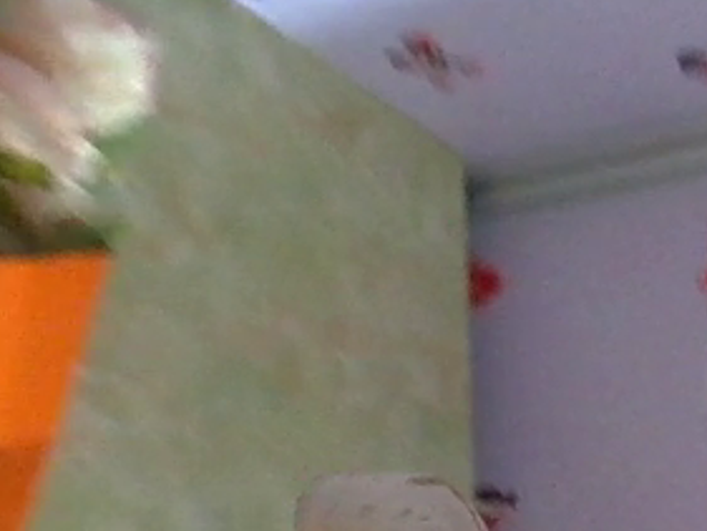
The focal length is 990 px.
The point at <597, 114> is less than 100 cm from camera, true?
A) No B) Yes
B) Yes
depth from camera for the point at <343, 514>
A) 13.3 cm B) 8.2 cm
B) 8.2 cm
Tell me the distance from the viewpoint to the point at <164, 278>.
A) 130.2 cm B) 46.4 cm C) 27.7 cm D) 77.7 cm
B) 46.4 cm
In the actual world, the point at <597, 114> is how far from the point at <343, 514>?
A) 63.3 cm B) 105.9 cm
A) 63.3 cm
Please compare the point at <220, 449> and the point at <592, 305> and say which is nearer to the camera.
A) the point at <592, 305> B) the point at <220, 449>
B) the point at <220, 449>
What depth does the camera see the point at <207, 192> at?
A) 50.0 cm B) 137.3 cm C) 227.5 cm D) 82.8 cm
A) 50.0 cm
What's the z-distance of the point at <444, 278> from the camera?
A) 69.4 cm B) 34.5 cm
A) 69.4 cm
